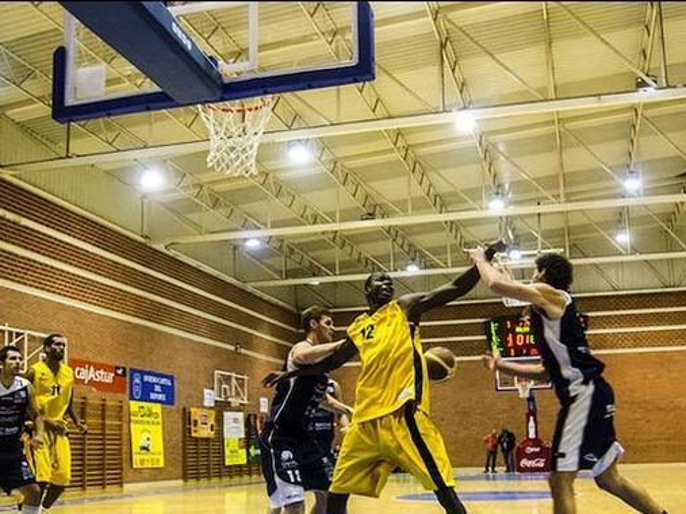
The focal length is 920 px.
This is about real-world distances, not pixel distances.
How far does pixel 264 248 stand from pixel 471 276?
955 inches

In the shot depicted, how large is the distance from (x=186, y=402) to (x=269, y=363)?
6.60 m

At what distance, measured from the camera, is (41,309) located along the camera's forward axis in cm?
1857

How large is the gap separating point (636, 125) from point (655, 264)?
40.6ft

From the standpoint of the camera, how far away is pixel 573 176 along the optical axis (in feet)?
84.3

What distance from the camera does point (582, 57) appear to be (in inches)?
713

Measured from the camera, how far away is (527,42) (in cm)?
1722

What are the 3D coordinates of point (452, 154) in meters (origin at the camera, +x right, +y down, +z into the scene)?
(2.73, -2.55, 22.87)

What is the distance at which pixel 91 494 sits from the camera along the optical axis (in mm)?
18832

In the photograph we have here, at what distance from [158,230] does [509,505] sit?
13.7 metres

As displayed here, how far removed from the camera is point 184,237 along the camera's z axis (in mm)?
22827

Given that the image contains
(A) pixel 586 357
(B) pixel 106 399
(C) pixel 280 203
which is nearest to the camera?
(A) pixel 586 357

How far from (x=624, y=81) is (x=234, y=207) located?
35.5ft

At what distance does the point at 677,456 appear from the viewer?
30.3 meters

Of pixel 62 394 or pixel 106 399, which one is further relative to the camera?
pixel 106 399

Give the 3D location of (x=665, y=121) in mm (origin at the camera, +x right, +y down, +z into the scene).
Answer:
(7794, -3291, 22174)

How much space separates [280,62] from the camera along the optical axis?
16.4m

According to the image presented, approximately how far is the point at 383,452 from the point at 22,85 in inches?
524

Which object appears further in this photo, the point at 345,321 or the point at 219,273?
the point at 345,321

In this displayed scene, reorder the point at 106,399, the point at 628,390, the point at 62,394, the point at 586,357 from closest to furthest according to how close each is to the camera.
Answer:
1. the point at 586,357
2. the point at 62,394
3. the point at 106,399
4. the point at 628,390

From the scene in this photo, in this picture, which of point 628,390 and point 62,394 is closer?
point 62,394

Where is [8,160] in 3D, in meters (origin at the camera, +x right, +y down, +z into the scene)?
(-6.45, -1.87, 17.74)

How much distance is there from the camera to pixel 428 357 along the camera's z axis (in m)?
6.05
